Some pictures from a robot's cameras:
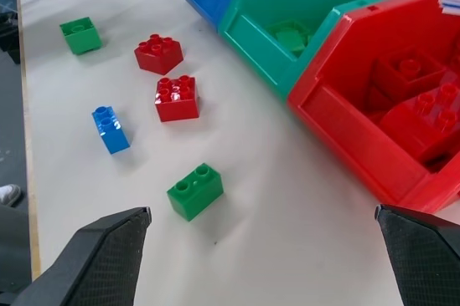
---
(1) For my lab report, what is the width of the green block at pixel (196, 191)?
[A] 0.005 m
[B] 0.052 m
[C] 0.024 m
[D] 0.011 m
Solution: [C] 0.024 m
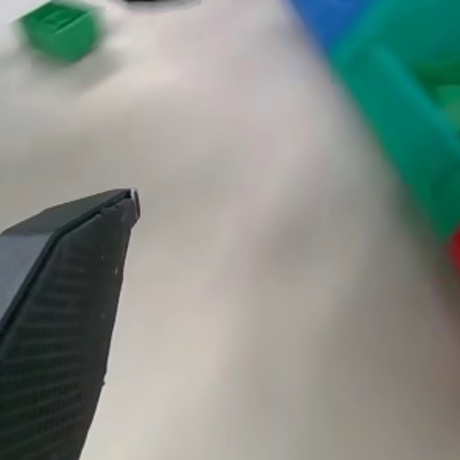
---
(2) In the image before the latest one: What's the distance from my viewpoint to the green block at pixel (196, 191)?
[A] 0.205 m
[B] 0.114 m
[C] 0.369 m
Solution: [A] 0.205 m
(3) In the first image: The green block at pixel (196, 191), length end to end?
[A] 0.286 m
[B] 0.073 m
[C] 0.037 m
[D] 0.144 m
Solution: [C] 0.037 m
